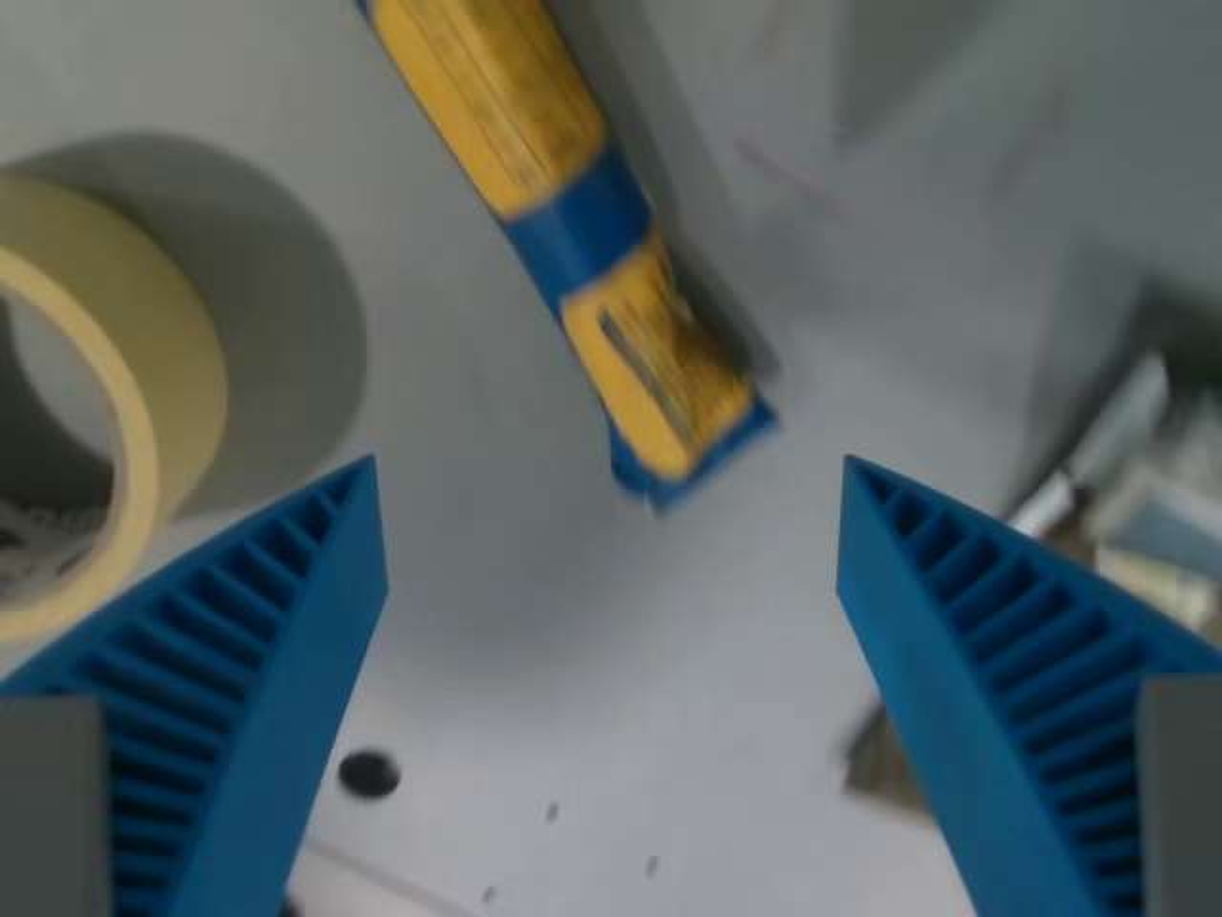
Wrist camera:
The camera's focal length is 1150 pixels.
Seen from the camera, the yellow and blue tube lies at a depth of 22.9 centimetres.
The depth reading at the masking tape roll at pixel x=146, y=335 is 24.8 centimetres.
